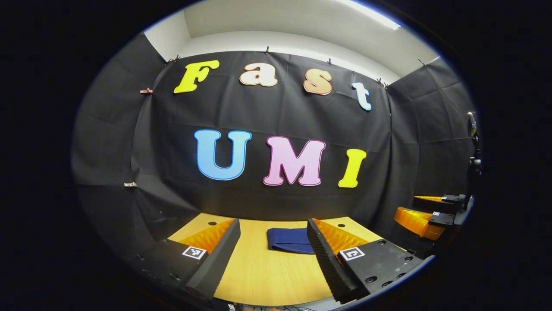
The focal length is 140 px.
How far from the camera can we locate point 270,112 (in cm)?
74.1

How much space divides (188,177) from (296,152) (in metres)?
0.66

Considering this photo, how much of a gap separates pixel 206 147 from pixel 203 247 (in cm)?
72.4

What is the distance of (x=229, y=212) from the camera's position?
0.79m

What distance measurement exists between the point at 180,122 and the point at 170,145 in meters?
0.17

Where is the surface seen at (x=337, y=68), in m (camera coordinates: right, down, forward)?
(0.446, -0.775, 0.784)

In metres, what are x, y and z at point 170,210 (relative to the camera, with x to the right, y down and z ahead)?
(-0.721, 0.395, 0.656)

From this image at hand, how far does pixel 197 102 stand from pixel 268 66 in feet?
1.67

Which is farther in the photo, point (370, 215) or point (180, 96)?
point (370, 215)

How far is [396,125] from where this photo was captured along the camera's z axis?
821 millimetres

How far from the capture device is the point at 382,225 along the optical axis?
73.1 cm

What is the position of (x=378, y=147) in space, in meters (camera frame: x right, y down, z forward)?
(0.759, -0.090, 0.862)

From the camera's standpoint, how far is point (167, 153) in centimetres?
64.3

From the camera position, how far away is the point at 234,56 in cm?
67.8

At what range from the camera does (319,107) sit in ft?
2.55

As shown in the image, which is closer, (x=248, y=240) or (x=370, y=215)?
(x=248, y=240)

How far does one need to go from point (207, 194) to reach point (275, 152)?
1.642ft

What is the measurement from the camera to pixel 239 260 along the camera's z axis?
1.393 feet

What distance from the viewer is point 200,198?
0.74 meters

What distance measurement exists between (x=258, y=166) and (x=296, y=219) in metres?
0.49
